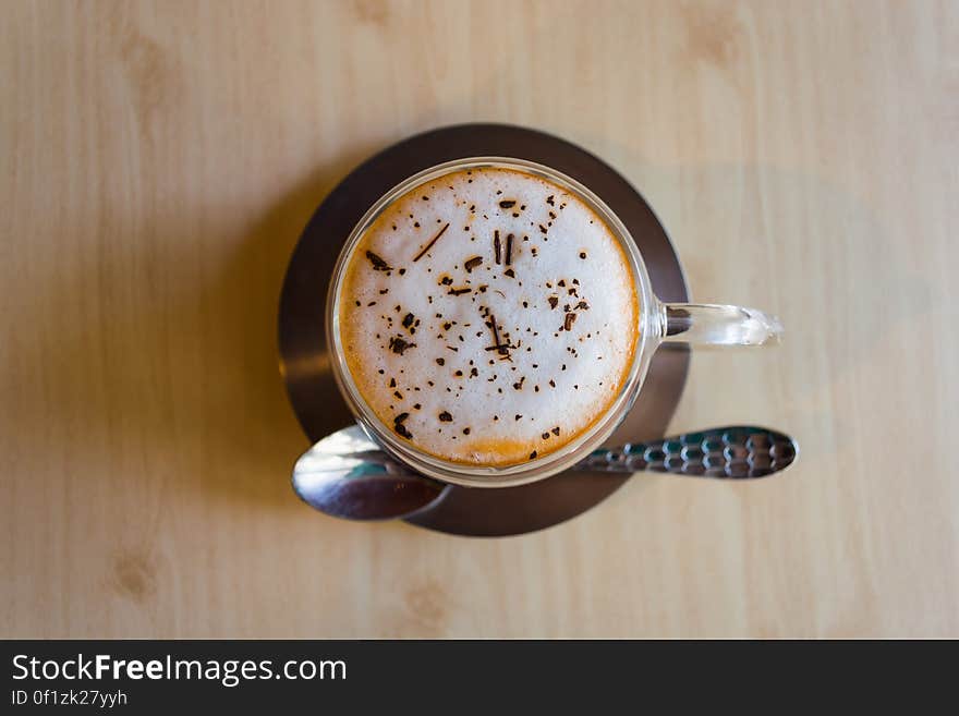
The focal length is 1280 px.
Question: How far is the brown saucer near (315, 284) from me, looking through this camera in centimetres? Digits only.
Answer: 37.3

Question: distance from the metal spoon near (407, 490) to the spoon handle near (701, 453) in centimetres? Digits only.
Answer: 8.6

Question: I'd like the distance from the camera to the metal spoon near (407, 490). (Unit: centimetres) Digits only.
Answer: 36.9

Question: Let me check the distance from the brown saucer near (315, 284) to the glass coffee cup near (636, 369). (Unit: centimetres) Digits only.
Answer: 9.9

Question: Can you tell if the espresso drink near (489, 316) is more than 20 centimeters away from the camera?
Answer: Yes.

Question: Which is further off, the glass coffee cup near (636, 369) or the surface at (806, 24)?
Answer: surface at (806, 24)

